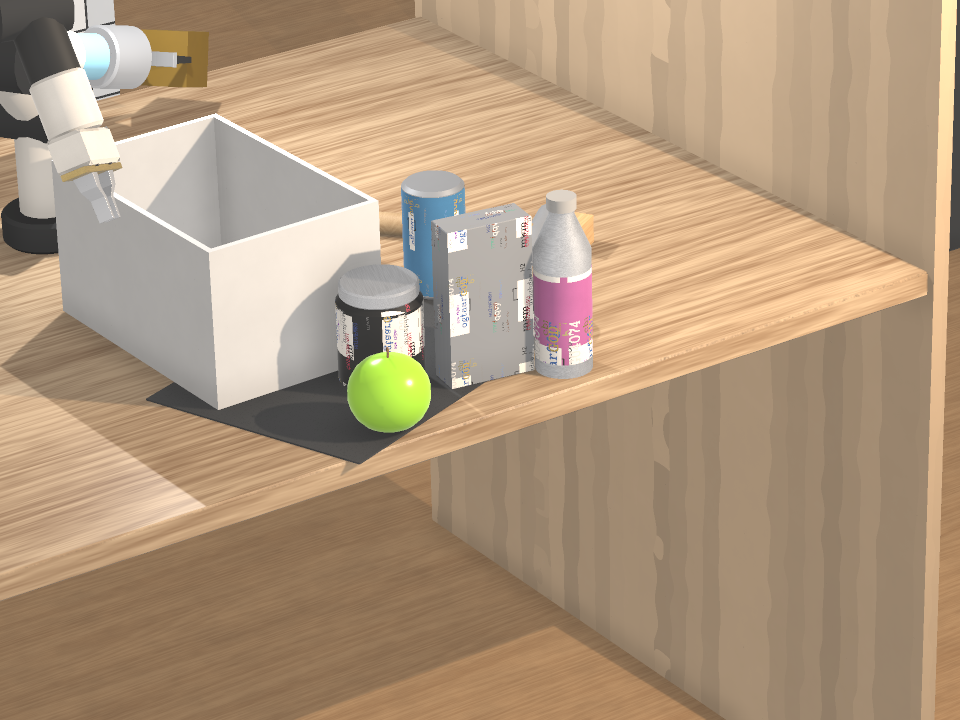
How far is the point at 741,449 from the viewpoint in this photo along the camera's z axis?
441.5 cm

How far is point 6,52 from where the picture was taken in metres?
3.954

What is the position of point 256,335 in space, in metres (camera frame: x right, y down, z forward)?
(-0.220, -0.024, 3.769)

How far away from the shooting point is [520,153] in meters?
4.351

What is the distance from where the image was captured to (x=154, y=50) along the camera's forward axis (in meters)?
4.357

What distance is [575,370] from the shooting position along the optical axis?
3.819m

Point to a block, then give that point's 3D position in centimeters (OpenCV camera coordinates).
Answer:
[182,48], at (-33.8, -35.4, 434.7)

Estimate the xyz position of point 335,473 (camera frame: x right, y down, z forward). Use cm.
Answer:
(-13.9, 10.9, 366.6)

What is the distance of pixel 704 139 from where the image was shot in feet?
14.145

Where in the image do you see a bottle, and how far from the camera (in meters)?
[562,292], 3.779 meters

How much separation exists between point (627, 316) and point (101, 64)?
716mm

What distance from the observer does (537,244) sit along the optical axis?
378.0 centimetres

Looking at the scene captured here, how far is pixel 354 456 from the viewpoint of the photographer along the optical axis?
367.4 cm

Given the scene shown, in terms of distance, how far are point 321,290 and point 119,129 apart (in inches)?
28.61

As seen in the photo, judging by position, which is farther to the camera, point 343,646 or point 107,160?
point 343,646

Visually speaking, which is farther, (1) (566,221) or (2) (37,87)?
(1) (566,221)

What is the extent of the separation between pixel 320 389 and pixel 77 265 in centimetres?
31.2

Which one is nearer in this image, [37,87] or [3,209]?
[37,87]

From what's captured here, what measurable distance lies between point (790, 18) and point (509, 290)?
540mm
